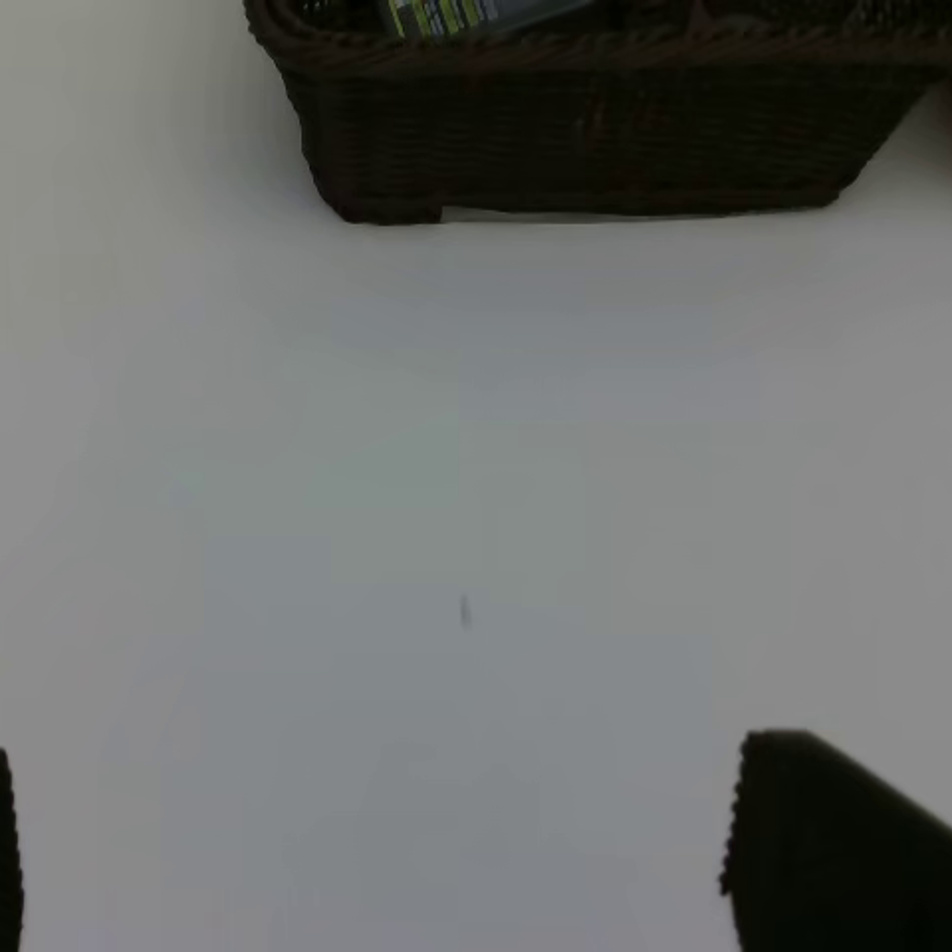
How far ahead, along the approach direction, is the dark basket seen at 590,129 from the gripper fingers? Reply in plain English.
To be level with the dark basket seen at 590,129, the gripper must still advance 15.8 inches.
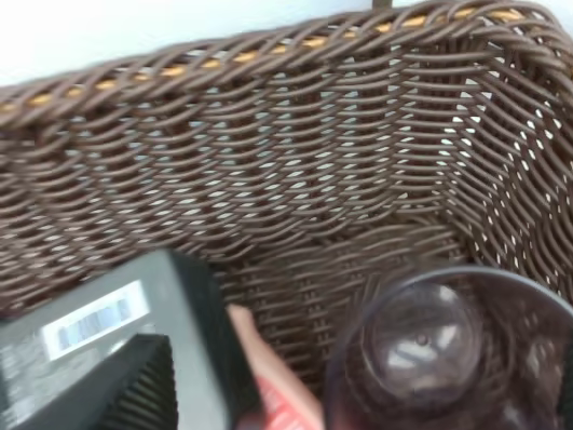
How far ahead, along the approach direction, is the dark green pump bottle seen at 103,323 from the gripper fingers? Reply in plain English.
To be level with the dark green pump bottle seen at 103,323, the gripper must still advance 2.4 inches.
